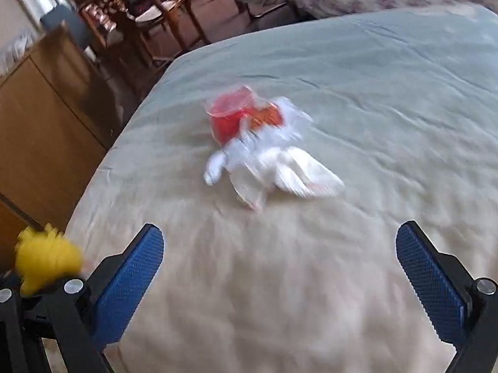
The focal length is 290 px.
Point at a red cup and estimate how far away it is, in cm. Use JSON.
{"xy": [226, 112], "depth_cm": 22.4}
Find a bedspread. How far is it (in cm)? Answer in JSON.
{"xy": [280, 329], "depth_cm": 12.7}
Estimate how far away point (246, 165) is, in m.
0.18
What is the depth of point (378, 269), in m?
0.13
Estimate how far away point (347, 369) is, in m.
0.10
